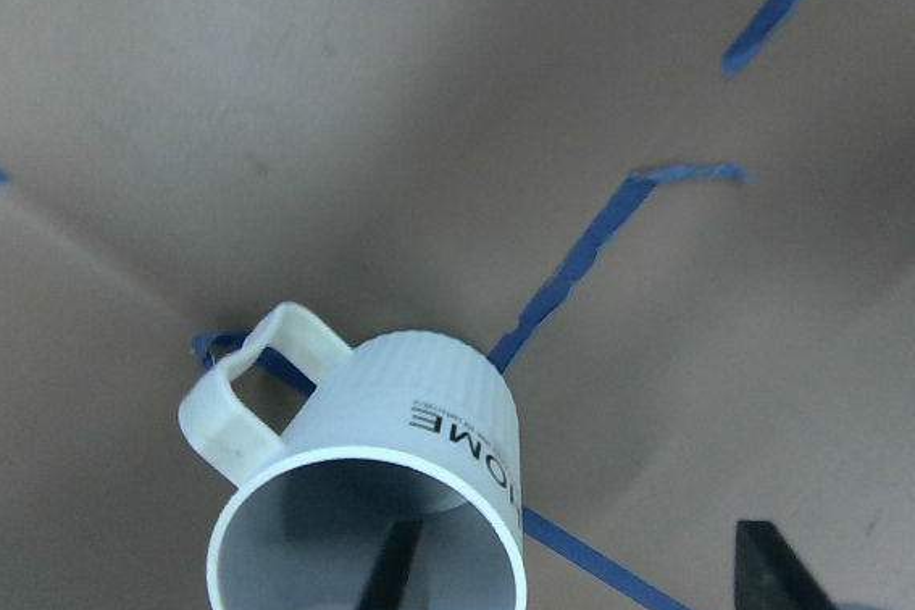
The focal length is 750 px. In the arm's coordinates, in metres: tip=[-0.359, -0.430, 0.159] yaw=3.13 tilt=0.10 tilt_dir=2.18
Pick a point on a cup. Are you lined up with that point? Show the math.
Cup: pixel (405, 433)
Going straight down, the gripper lands at: (528, 352)
Gap right in the picture ≈ -0.042 m
Gap up in the picture ≈ 0.006 m, after correcting for the viewing angle (in raw pixels, the point is below the landing spot)
Picture right, in the arm's axes = (cos(yaw), sin(yaw)) = (cos(3.13), sin(3.13)) = (-1.000, 0.012)
Picture up, in the arm's axes = (-sin(yaw), cos(yaw)) = (-0.012, -1.000)
Move = gap right × picture right + gap up × picture up = -0.042 × (-1.000, 0.012) + 0.006 × (-0.012, -1.000) = (0.042, -0.007) m
Target = tip + move = (-0.359, -0.430) + (0.042, -0.007) = (-0.317, -0.437) m
Distance to move = √(0.042² + (-0.007)²) = 0.043 m
Lined up (within 0.02 m)? 0.043 ≥ 0.02, so no
